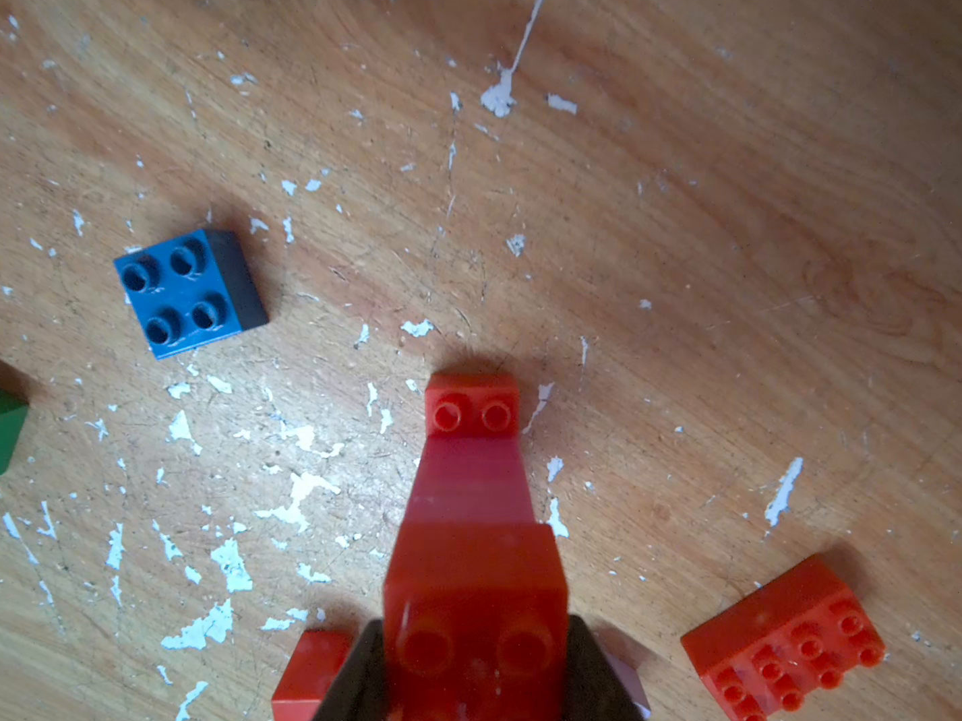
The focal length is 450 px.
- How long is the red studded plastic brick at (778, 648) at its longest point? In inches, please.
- 2.5 in.
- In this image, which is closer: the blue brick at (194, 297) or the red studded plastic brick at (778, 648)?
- The blue brick.
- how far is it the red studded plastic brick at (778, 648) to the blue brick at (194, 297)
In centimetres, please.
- 24.1 cm.
